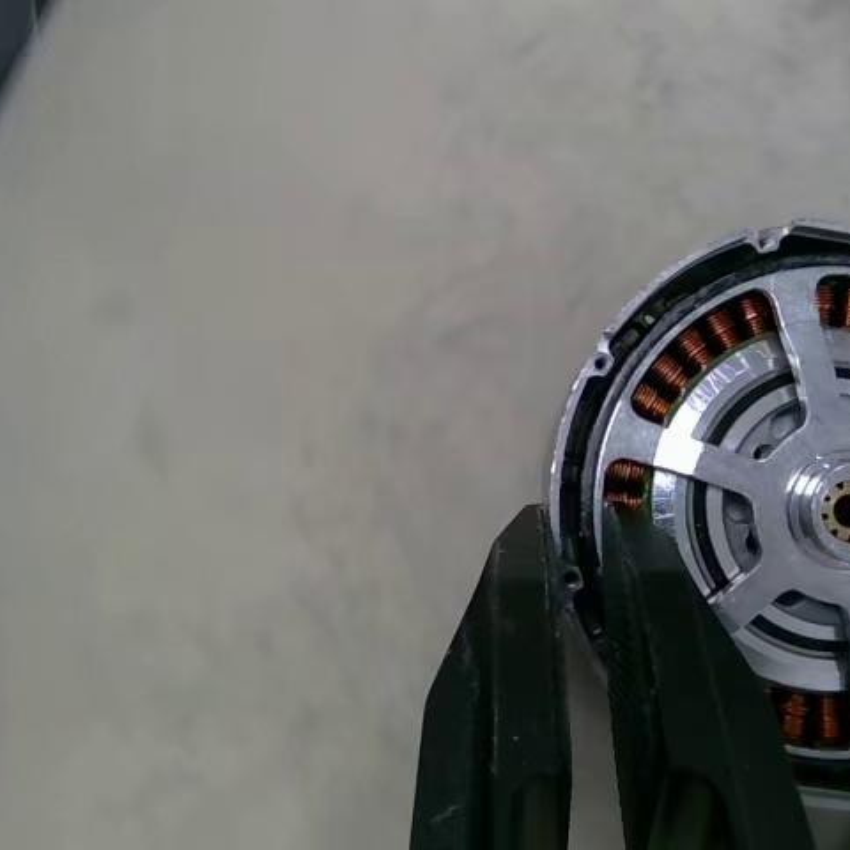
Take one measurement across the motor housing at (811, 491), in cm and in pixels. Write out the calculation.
Actual span ≈ 8.1 cm
Endpoints: (811, 222), (811, 785)
Span in pixels = 785 − 222 = 563 px
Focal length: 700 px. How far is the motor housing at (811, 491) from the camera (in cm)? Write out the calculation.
Depth = focal length × actual span / span in pixels = 700 × 8.1 / 563 = 10.1 cm
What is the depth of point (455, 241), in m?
0.12
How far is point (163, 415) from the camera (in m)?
0.11
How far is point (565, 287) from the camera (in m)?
0.12
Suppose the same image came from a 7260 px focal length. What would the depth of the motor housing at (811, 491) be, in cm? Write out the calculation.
Depth = focal length × actual span / span in pixels = 7260 × 8.1 / 563 = 104.5 cm
